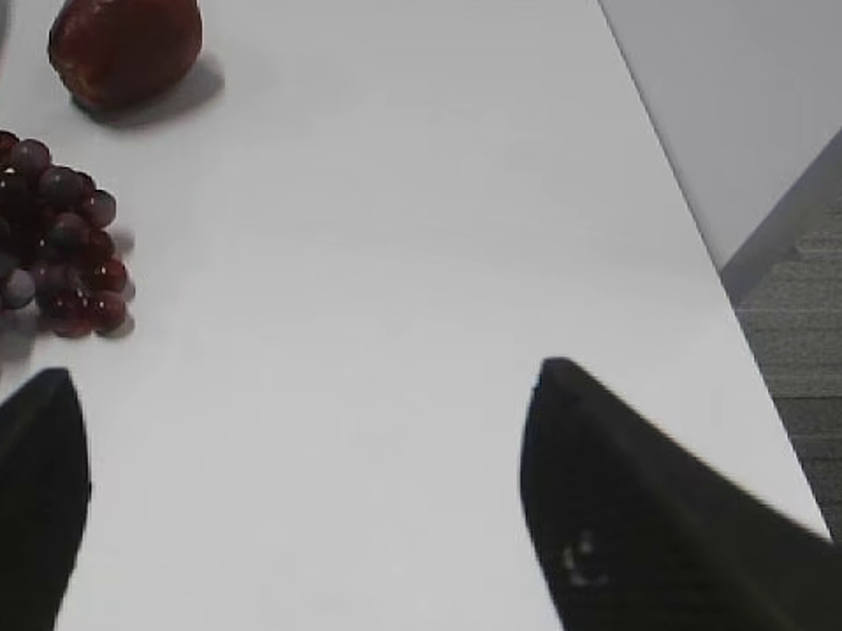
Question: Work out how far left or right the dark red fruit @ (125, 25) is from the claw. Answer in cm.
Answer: left by 9.0

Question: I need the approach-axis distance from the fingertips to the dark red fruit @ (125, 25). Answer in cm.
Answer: 36.5

